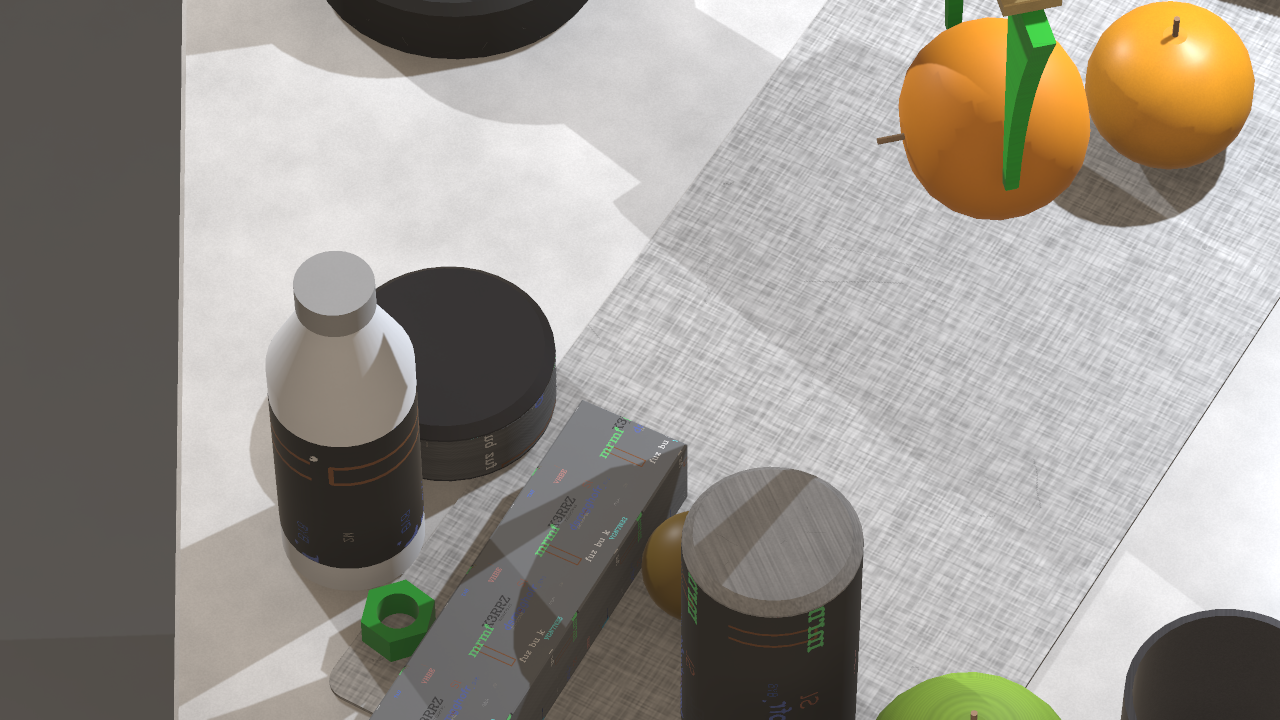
Q: Need depth of the can located at (770, 599) from the camera.
A: 2.03 m
Q: Depth estimate for the bottle located at (345, 430), please.
A: 2.10 m
Q: Looking at this photo, what's the depth of the nut located at (389, 605)?
A: 2.17 m
Q: How far is pixel (437, 316) from where the picture was taken?
A: 2.22 m
Q: Report the depth value at pixel (1191, 11).
A: 2.28 m
